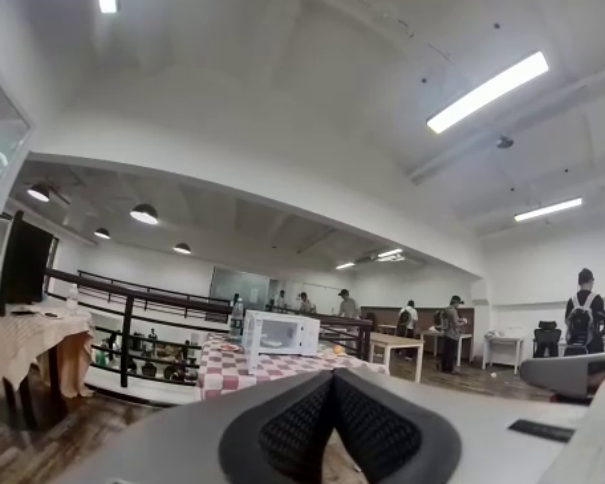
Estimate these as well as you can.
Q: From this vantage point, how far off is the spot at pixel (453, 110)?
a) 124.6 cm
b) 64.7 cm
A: a) 124.6 cm
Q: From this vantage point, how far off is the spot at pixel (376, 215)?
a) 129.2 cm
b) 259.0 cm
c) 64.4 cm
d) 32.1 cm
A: b) 259.0 cm
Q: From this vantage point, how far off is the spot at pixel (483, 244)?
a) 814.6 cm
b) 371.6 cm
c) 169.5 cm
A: b) 371.6 cm
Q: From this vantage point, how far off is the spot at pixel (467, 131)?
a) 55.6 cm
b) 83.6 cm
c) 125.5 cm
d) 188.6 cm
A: d) 188.6 cm
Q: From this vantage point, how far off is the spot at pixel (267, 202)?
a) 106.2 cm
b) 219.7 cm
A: b) 219.7 cm
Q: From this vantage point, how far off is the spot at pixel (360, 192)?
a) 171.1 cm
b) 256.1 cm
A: b) 256.1 cm
